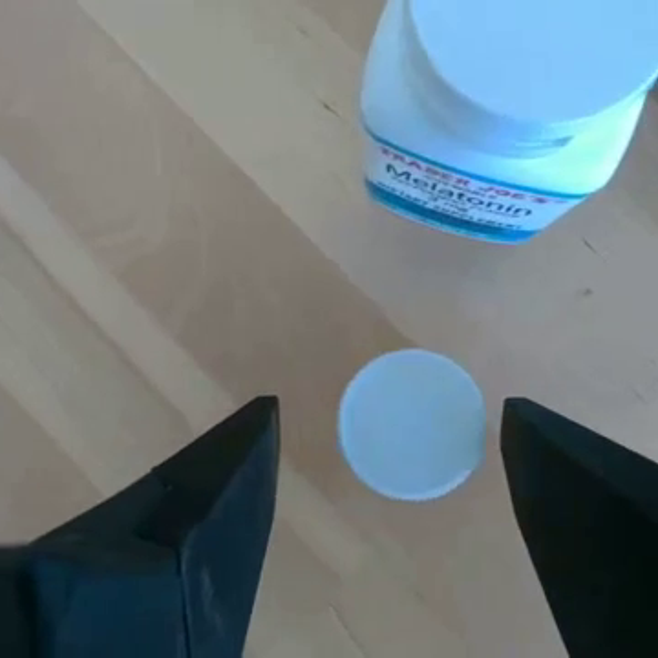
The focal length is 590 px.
Horizontal direction for moving the chunkier white bottle at pixel (x=523, y=101) to the small white-capped bottle at pixel (x=410, y=424)? (left/right)
Left
Does the small white-capped bottle at pixel (x=410, y=424) measure wider than 10 mm? True or false?
True
Is the small white-capped bottle at pixel (x=410, y=424) down or up from the chunkier white bottle at pixel (x=523, y=101), going by the image?
Down
